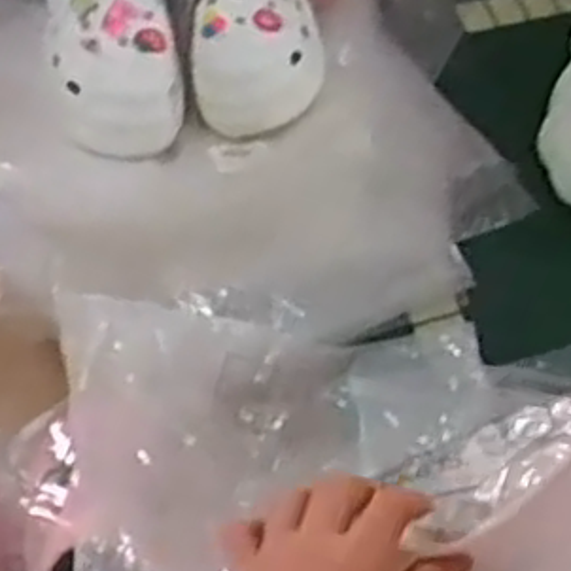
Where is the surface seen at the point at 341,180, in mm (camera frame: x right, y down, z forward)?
(45, -84, 960)

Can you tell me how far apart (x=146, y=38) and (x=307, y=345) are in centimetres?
30.7

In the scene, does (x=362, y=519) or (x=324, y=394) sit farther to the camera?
(x=324, y=394)

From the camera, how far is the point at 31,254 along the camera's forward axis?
91.7 cm

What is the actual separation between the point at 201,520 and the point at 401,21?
0.60 meters

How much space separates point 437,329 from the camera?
0.92m

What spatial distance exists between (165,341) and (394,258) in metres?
0.21

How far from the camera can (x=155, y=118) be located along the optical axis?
101.9 cm

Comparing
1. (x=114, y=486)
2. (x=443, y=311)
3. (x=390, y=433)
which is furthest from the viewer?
(x=443, y=311)

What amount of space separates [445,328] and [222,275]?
176 mm

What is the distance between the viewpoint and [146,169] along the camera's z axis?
1005mm

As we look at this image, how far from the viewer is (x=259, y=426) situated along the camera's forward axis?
2.875 feet

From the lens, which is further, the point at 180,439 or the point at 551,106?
the point at 551,106

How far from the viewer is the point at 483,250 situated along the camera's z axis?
96.7 centimetres

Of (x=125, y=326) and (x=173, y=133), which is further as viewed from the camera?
(x=173, y=133)

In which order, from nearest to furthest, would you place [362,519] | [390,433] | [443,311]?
[362,519], [390,433], [443,311]

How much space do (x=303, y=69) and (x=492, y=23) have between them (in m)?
0.24

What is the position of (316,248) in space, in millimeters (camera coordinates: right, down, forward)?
(24, -28, 929)

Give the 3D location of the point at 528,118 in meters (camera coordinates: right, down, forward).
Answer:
(0.204, -0.141, 1.008)

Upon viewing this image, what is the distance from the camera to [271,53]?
1020mm

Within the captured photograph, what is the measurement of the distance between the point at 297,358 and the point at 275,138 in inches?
8.54

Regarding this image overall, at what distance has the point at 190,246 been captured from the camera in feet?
3.04

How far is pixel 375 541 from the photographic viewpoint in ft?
1.59
